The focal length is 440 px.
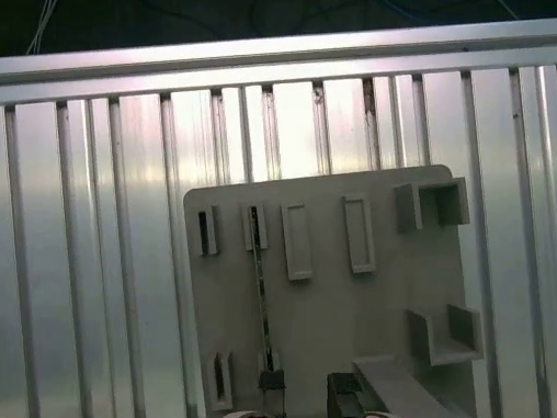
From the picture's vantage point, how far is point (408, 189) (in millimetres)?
302

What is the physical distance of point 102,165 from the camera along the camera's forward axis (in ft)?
1.098

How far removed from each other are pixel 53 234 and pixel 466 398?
0.341m

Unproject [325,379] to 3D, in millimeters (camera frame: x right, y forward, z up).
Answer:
(35, 324, -128)

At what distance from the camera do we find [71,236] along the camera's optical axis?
0.332m

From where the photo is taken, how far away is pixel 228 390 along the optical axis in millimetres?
301

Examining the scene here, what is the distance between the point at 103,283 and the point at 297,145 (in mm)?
183

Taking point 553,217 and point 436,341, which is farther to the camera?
point 553,217

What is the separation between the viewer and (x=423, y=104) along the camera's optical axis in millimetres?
347

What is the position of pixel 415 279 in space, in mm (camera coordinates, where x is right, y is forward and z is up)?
(104, 330, -54)

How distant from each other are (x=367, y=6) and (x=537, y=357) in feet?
3.638

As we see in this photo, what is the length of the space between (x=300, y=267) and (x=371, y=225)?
0.060 meters

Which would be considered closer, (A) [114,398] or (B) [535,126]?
(A) [114,398]

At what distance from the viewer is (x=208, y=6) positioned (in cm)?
119.5

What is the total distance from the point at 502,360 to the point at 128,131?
1.127 feet

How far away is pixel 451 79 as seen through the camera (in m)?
0.347

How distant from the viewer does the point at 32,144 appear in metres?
0.333

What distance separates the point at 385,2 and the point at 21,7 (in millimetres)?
999

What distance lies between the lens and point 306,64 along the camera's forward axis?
0.343 meters

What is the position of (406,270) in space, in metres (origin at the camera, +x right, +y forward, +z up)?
(0.097, 0.330, -0.047)

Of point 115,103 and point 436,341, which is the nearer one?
point 436,341
